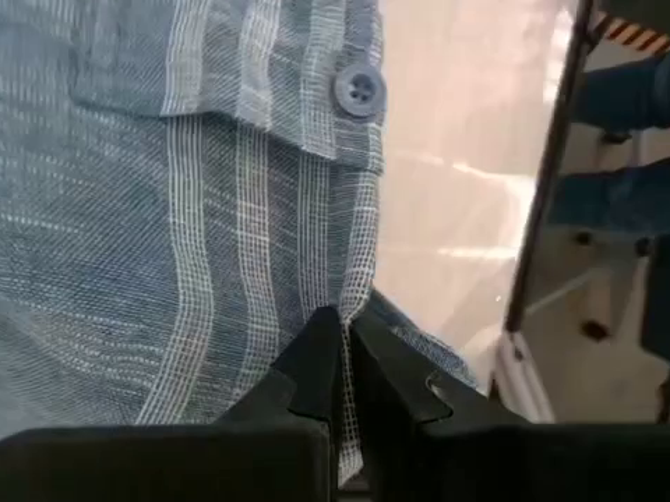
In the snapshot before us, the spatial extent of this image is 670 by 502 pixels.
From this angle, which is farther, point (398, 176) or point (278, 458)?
point (398, 176)

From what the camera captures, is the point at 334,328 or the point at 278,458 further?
the point at 334,328

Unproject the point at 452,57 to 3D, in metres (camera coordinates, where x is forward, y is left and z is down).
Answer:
(0.306, -0.077, -0.128)

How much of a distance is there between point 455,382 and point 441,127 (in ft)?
0.87

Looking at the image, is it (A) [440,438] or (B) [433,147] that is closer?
(A) [440,438]

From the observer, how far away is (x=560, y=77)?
13.39 inches

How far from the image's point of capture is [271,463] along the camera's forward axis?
3.5cm

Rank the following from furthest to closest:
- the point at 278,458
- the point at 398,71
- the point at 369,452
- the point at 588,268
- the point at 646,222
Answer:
1. the point at 588,268
2. the point at 646,222
3. the point at 398,71
4. the point at 369,452
5. the point at 278,458

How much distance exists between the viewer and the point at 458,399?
0.215ft

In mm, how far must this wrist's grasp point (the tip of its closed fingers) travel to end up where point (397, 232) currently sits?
206

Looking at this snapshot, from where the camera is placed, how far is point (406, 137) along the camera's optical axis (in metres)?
0.30

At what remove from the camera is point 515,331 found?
0.36 m

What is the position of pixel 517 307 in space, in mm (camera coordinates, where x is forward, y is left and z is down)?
(353, -137, 43)

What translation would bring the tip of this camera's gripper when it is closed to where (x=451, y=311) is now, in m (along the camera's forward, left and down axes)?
(0.226, -0.082, 0.024)

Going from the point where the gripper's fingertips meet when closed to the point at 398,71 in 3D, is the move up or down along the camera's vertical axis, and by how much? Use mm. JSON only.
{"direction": "up", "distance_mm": 135}

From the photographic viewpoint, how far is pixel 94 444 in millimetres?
33

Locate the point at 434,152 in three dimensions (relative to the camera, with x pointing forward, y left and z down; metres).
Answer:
(0.311, -0.066, -0.066)

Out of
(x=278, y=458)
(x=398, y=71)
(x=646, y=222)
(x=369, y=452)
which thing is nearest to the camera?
(x=278, y=458)

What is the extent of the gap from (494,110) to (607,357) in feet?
5.50

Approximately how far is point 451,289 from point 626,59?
5.346ft

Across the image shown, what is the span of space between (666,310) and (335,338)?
1124mm

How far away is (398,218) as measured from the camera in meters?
0.31

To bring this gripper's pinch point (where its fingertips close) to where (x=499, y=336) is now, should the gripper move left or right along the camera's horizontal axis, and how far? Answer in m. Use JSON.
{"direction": "right", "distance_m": 0.123}

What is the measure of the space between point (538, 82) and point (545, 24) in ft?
0.13

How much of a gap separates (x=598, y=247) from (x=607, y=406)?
2.088 ft

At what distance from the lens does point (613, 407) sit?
173.7 centimetres

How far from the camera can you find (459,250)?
12.99 inches
